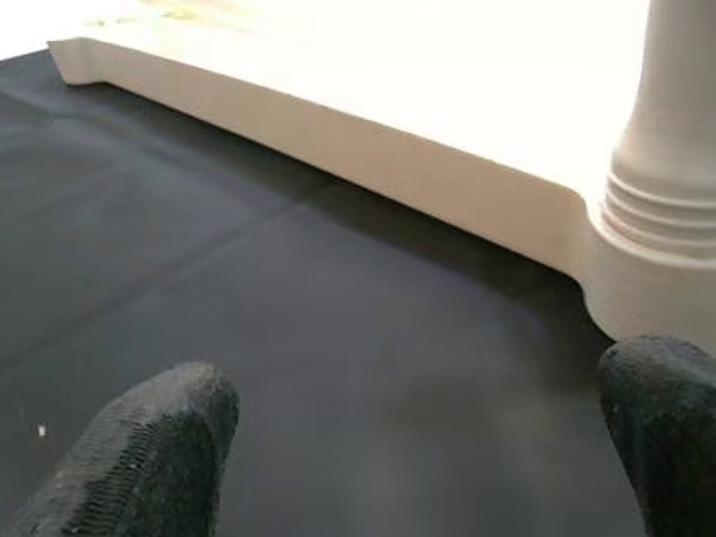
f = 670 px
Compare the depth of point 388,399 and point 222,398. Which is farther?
point 388,399
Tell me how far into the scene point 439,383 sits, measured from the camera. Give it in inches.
7.1 inches
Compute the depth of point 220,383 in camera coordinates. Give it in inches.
3.8 inches
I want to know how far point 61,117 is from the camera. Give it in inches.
16.4 inches
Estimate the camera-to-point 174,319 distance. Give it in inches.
8.8 inches
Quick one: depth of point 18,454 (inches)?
7.2 inches
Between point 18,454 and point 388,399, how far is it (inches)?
4.1 inches
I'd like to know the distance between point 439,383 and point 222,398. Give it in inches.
3.8 inches
